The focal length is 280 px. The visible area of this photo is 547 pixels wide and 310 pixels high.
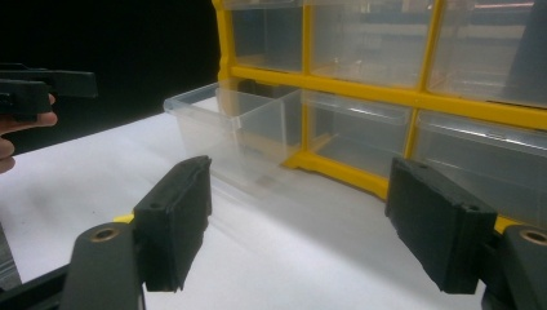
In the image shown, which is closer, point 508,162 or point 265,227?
point 508,162

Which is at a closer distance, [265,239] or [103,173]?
[265,239]

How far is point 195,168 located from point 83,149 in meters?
0.459

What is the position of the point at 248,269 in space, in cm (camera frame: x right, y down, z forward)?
(-2.0, 9.5, 23.1)

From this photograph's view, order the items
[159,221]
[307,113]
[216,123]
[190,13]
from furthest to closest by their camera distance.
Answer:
[190,13] → [307,113] → [216,123] → [159,221]

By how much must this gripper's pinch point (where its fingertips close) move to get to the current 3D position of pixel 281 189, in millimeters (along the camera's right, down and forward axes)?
(2, 34, 218)

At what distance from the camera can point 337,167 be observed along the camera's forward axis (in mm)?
323

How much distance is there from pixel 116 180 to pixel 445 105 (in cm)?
37.8

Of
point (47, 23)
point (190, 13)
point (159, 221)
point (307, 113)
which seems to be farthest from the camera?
point (190, 13)

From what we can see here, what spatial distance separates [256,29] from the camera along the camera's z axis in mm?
343

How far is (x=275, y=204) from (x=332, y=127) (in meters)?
0.108

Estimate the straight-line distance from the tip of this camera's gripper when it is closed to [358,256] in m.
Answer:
0.161

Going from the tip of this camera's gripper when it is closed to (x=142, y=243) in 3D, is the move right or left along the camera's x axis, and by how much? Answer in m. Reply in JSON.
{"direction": "left", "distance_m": 0.040}

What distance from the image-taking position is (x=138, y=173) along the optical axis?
37.7 centimetres

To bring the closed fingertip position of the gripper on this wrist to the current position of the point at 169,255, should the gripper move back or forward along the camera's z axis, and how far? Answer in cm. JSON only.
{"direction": "back", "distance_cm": 4.5}

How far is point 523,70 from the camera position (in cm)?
18.8

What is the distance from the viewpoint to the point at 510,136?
196mm

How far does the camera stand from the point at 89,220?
29.7cm

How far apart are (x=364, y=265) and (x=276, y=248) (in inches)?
2.95

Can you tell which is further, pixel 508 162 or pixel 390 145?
pixel 390 145

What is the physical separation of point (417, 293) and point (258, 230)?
0.459ft

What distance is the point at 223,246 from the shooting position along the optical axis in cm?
25.5

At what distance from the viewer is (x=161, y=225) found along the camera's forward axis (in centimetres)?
6.5

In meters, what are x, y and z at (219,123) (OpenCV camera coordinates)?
(-0.050, -0.030, 0.266)

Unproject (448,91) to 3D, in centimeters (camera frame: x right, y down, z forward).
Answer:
(14.1, -5.1, 22.5)

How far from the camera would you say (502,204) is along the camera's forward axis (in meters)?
0.224

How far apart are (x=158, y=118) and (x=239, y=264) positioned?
1.372ft
